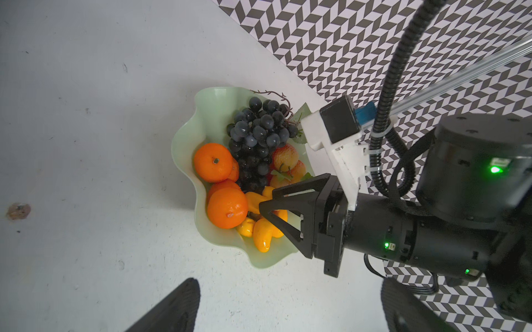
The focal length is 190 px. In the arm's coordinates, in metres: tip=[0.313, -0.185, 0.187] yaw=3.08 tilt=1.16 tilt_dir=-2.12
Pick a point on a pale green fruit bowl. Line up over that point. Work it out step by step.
Pale green fruit bowl: at (184, 137)
Going straight down, the gripper lands at: (166, 280)
Error right in the picture ≈ -0.035 m, after correcting for the viewing angle (in raw pixels, the point is right of the landing spot)
Error up in the picture ≈ 0.118 m
Picture right, in the arm's axes = (cos(yaw), sin(yaw)) = (cos(3.08), sin(3.08)) = (-0.998, 0.062)
Picture up, in the arm's axes = (-sin(yaw), cos(yaw)) = (-0.062, -0.998)
Move = error right * picture right + error up * picture up = -0.035 * (-0.998, 0.062) + 0.118 * (-0.062, -0.998) = (0.028, -0.120) m
New position = tip + move = (0.313, -0.185) + (0.028, -0.120) = (0.341, -0.305) m
Distance to move = sqrt(0.028^2 + (-0.120)^2) = 0.123 m
Lined up to begin with (within 0.02 m)? 0.123 >= 0.02, so no
